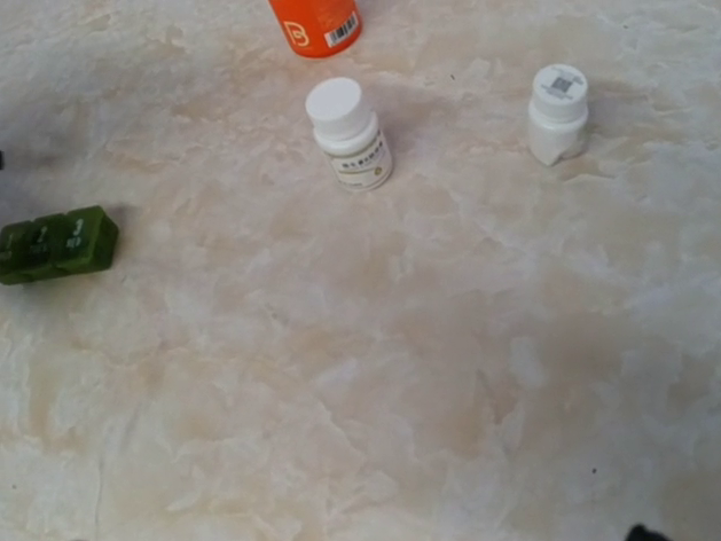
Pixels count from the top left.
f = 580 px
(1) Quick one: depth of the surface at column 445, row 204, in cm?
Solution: About 30 centimetres from the camera.
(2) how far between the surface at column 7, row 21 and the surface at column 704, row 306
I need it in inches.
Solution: Looks like 28 inches.
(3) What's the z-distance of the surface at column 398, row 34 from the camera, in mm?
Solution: The camera is 375 millimetres from the surface at column 398, row 34.
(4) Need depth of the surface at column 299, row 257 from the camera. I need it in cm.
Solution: 31 centimetres from the camera.
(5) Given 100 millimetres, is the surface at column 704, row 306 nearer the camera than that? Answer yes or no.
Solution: No
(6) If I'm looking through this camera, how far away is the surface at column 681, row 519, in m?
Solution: About 0.20 metres.
